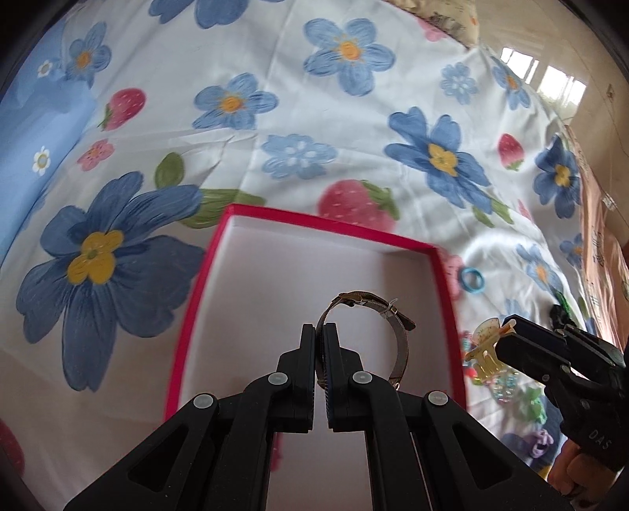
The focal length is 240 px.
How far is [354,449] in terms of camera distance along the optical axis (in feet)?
0.46

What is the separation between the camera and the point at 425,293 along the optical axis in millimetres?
228

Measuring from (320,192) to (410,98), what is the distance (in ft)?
1.04

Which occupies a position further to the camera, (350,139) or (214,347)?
(350,139)

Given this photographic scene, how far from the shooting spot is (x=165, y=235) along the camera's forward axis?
8.07 inches

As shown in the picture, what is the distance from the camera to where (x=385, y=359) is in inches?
7.27

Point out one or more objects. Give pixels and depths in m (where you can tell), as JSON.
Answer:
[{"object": "brown watch", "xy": [377, 313]}, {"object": "shallow red box", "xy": [192, 313], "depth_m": 0.148}, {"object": "bed", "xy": [354, 117], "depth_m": 0.390}]

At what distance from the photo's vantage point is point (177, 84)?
285 millimetres

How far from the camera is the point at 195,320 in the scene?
0.496ft

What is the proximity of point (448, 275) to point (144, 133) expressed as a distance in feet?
1.71

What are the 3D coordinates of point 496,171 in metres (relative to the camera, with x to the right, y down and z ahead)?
(0.473, -0.259, 0.476)

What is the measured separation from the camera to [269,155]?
32.3cm

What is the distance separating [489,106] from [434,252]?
20.22 inches

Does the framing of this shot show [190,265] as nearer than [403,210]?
Yes

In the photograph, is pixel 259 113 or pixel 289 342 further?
pixel 259 113

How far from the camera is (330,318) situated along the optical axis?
19.4cm

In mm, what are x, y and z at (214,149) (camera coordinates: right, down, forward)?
(-153, -175, 301)

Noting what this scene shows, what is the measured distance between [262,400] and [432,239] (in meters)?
0.30
